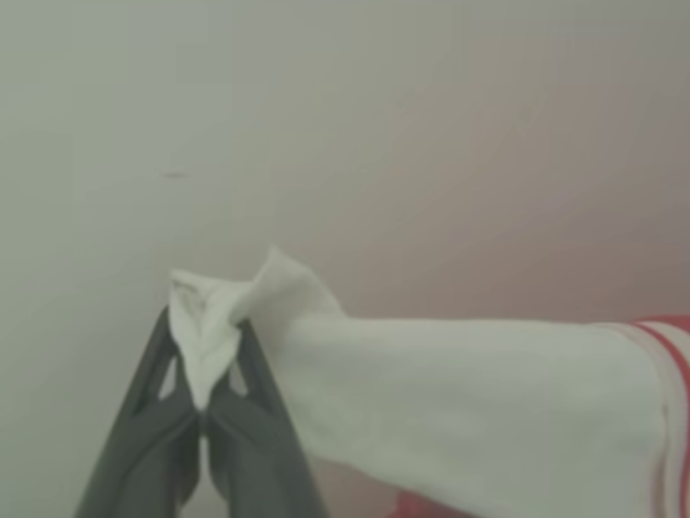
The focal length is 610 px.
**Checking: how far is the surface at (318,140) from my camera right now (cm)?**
29.6cm

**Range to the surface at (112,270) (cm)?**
29.7cm

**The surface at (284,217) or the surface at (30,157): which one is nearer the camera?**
The surface at (30,157)

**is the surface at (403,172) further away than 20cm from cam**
Yes

